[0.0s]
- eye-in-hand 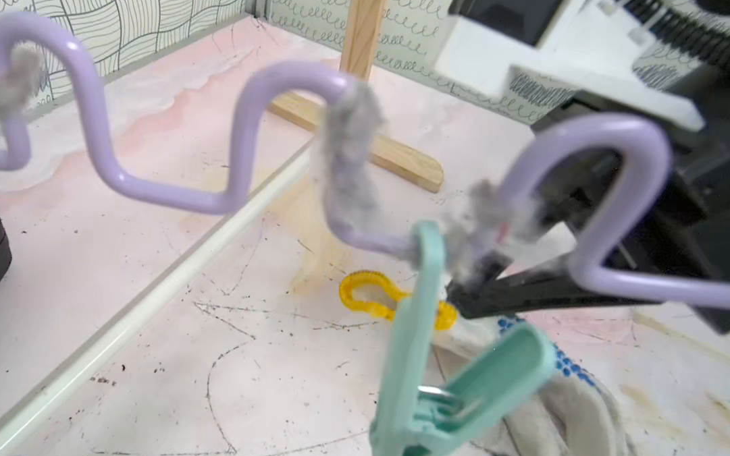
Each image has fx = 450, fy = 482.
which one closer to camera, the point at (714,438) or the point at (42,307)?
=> the point at (42,307)
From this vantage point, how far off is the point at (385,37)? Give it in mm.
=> ~709 mm
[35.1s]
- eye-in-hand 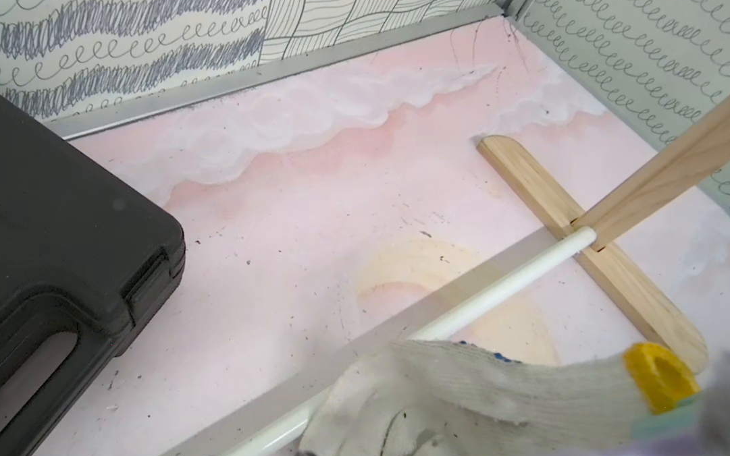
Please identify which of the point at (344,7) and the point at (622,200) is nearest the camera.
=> the point at (622,200)
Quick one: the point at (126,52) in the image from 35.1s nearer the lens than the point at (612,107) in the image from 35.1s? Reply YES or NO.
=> YES
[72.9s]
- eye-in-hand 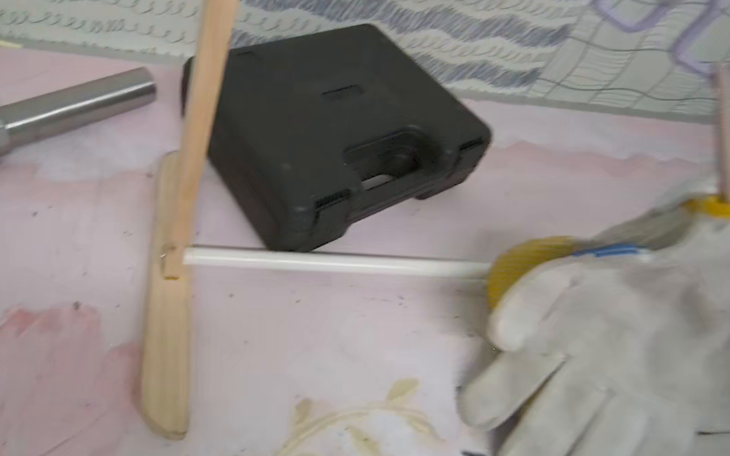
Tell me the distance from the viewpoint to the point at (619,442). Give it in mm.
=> ~323 mm
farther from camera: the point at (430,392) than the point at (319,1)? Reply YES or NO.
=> NO
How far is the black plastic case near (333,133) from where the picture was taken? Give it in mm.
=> ~372 mm
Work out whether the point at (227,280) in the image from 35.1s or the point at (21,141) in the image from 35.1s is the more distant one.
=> the point at (227,280) in the image from 35.1s
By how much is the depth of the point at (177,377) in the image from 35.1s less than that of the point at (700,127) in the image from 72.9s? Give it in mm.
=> 477 mm
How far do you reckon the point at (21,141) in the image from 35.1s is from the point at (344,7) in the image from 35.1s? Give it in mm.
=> ~345 mm
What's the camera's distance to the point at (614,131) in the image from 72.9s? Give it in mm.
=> ~657 mm
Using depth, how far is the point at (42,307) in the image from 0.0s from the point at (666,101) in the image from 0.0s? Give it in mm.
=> ~341 mm
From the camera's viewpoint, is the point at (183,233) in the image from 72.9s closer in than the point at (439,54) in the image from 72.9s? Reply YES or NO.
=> YES
